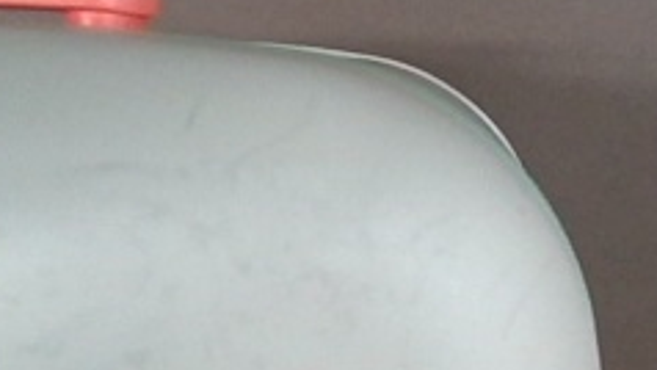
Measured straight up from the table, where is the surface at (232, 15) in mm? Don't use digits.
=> zero millimetres
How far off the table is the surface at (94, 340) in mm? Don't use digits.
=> one hundred eighty-six millimetres
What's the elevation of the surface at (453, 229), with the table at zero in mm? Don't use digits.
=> one hundred seventy-eight millimetres
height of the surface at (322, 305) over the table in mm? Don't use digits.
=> one hundred eighty-four millimetres
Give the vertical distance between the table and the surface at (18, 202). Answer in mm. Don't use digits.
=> one hundred eighty-four millimetres
